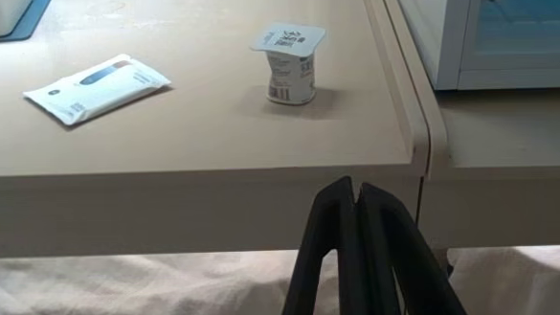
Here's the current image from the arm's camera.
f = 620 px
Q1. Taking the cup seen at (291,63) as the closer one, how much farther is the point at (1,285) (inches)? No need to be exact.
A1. Approx. 11 inches.

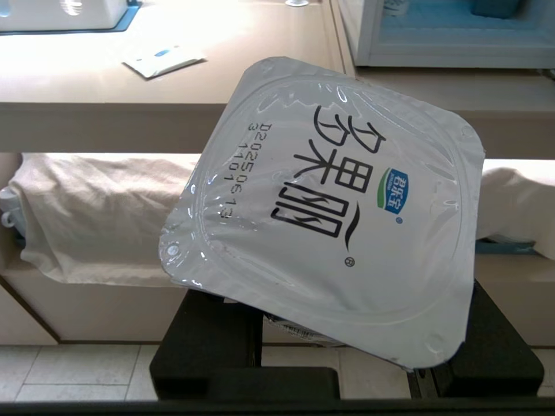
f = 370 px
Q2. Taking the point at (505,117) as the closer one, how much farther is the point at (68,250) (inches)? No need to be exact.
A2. Approx. 16 inches.

